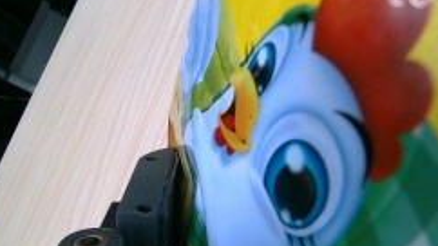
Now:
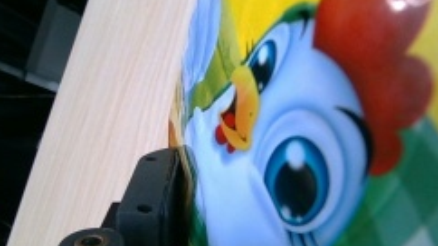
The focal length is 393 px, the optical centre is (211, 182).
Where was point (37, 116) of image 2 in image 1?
[15, 119]
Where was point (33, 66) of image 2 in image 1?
[17, 67]
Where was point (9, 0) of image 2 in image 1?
[1, 1]
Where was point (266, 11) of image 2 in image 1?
moved
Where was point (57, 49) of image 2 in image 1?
[44, 53]
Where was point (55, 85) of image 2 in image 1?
[38, 89]
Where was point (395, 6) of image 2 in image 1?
moved
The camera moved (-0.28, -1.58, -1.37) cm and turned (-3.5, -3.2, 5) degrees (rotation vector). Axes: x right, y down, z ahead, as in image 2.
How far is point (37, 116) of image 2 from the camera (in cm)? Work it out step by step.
In image 1: (15, 119)
Lens distortion: small
Corrected for the turn = (15, 119) rotated by (3.5, 3.2, -5) degrees = (34, 112)
Shift in y = 112 - 116 = -4 px, too small to triangulate
Estimated depth ≈ 175.6 cm
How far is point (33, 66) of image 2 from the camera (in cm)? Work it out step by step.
In image 1: (17, 67)
Lens distortion: small
Corrected for the turn = (17, 67) rotated by (3.5, 3.2, -5) degrees = (30, 60)
Shift in y = 60 - 66 = -6 px, too small to triangulate
Estimated depth ≈ 153.5 cm
